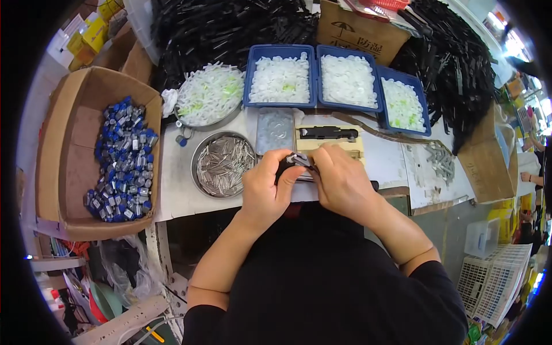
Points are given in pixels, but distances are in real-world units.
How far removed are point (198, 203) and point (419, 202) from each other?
0.496 m

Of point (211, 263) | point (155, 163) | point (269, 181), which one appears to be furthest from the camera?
point (155, 163)

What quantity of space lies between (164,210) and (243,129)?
26.1 cm

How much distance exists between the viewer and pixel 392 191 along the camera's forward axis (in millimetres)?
343

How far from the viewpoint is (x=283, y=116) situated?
1.201 ft

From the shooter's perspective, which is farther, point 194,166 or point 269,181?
point 194,166

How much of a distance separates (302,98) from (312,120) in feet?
0.177

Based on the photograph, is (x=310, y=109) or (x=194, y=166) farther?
(x=310, y=109)

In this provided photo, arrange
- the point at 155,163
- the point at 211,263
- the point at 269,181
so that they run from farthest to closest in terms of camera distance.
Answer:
1. the point at 155,163
2. the point at 211,263
3. the point at 269,181

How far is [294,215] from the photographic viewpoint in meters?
0.964

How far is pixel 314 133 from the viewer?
0.334 meters

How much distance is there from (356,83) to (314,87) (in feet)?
0.346

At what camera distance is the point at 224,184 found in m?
0.334

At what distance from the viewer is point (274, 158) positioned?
0.675 ft

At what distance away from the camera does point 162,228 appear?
13.52 inches

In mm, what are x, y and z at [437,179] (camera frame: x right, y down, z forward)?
(398, 9, 349)

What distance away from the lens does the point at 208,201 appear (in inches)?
13.09

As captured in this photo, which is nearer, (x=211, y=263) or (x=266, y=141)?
(x=211, y=263)

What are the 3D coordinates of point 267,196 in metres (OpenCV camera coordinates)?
(-0.025, 0.024, 0.204)

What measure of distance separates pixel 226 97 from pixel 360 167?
0.300 metres

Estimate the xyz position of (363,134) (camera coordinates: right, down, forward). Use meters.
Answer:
(0.167, -0.093, 0.366)

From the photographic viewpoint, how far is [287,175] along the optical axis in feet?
0.714

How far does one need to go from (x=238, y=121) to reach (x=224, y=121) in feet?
0.101
